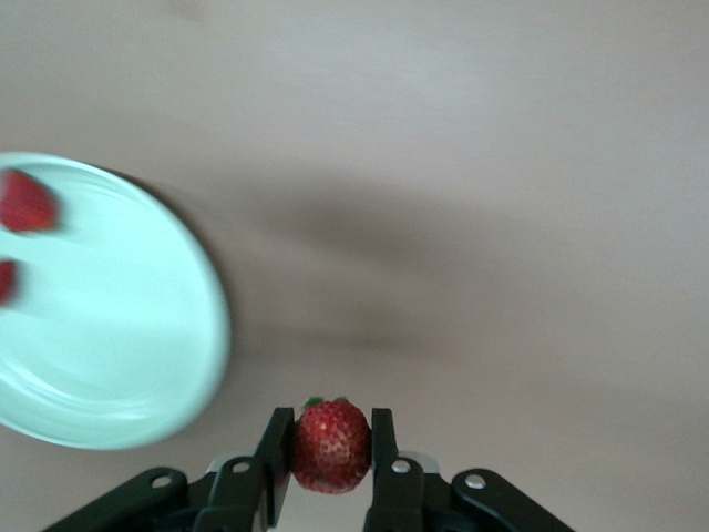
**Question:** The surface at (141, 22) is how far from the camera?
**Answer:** About 0.241 m.

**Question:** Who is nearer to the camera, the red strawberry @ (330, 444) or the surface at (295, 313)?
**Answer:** The red strawberry @ (330, 444).

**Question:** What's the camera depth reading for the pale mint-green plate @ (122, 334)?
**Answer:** About 0.294 m.

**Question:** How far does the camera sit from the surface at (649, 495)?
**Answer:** About 0.324 m.

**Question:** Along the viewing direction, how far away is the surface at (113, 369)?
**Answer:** About 0.302 m.

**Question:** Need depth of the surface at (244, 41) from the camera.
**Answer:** About 0.242 m.

